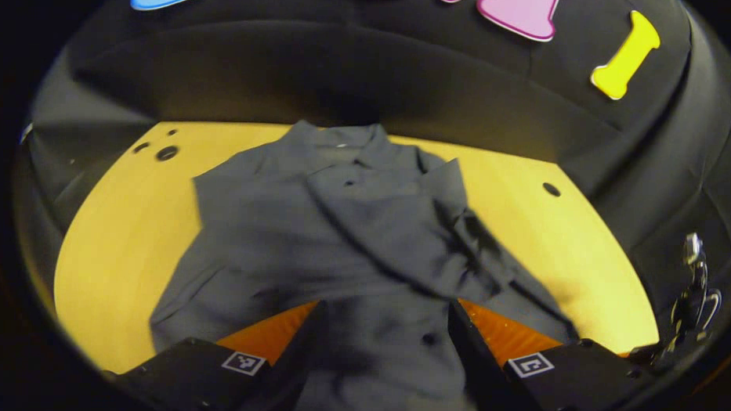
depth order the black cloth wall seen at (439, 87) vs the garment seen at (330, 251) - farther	The black cloth wall
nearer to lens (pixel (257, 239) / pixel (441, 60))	Pixel (257, 239)
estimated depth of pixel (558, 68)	26 cm
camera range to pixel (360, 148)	45 cm
